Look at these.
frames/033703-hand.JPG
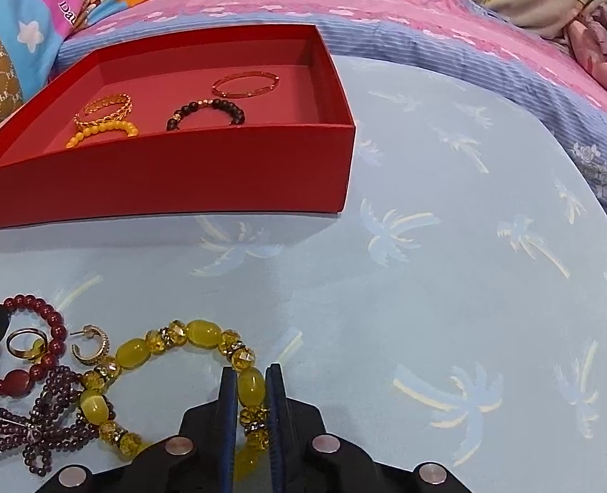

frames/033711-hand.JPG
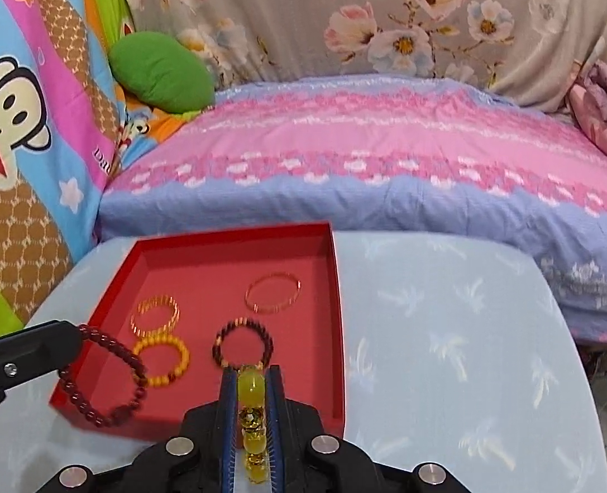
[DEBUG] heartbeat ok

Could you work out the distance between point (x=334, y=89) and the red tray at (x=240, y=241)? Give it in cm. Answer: 81.4 centimetres
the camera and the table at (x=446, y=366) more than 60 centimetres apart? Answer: no
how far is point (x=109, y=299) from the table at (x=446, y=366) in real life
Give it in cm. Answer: 34.5 centimetres
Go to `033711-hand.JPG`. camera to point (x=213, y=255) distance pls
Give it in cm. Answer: 41.3 centimetres
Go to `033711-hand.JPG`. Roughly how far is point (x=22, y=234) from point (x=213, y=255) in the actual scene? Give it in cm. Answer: 28.9 centimetres
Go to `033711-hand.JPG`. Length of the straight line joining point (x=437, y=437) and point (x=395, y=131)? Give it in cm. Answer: 60.3 centimetres
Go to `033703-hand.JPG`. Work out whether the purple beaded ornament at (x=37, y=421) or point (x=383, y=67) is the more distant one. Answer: point (x=383, y=67)
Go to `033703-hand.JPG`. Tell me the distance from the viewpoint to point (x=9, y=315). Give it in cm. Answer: 13.0 centimetres
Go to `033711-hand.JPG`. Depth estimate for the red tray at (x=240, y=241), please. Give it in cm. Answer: 40.3 centimetres
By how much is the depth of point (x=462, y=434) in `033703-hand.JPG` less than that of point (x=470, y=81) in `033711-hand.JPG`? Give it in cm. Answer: 90.9 centimetres
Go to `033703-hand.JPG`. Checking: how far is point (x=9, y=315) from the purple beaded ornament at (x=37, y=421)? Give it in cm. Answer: 7.4 centimetres
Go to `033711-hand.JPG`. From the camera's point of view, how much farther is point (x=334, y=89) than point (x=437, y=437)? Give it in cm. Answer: 79.7 centimetres
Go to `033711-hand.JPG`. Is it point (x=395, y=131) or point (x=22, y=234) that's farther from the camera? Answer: point (x=395, y=131)
